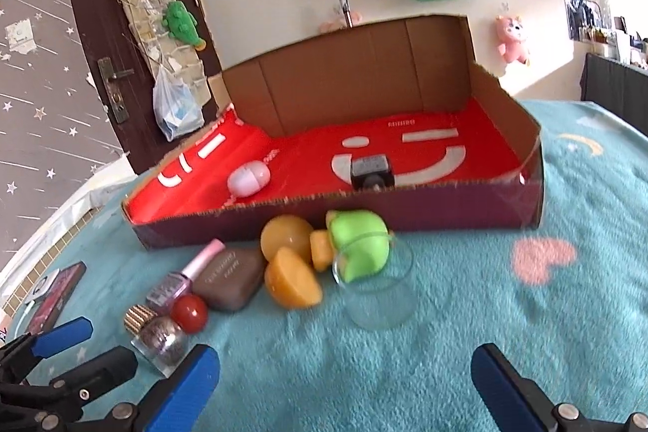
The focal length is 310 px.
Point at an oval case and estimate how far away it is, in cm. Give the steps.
Location: (248, 178)
Edges: (229, 192), (267, 166)
Span in pixels = sqrt((267 - 229)**2 + (192 - 166)**2) = 46 px
True span ~ 4.6 cm
Distance from the camera = focal length * true span / span in pixels = 310 * 4.6 / 46 = 31.0 cm
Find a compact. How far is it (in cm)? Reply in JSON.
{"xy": [228, 280], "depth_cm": 18.4}
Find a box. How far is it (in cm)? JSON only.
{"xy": [351, 203], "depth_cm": 18.2}
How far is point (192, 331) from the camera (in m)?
0.172
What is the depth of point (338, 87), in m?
0.368
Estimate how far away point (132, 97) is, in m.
0.778
